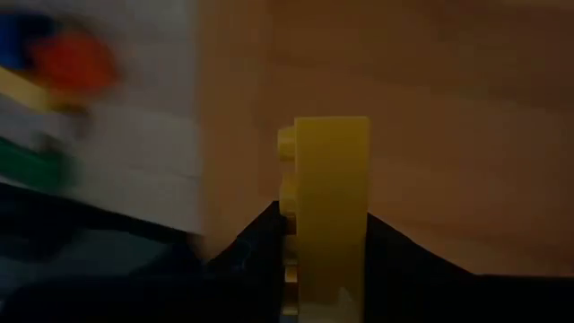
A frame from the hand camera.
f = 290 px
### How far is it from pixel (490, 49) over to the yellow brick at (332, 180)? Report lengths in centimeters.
13.6 centimetres.

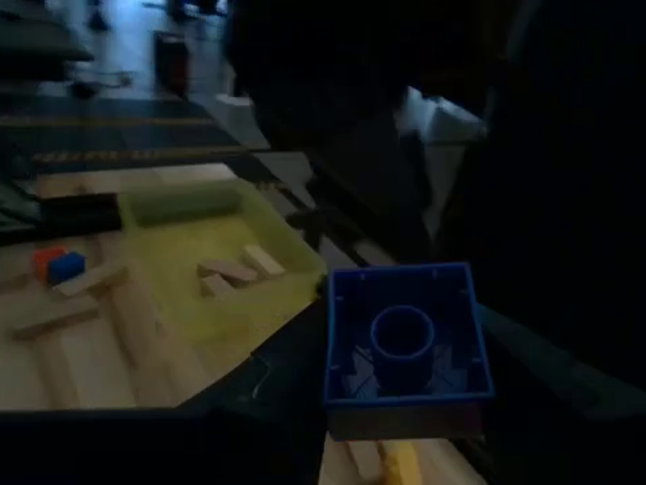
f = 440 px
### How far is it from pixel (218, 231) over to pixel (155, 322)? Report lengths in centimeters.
21.1 centimetres.

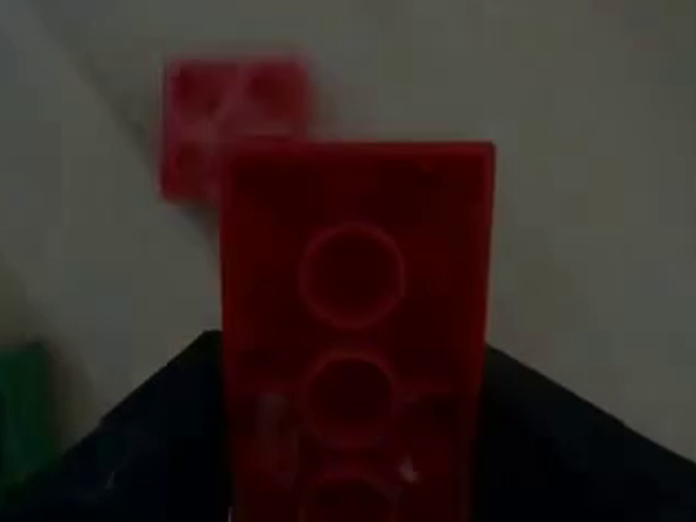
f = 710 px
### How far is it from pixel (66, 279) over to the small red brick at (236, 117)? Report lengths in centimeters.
6.1 centimetres.

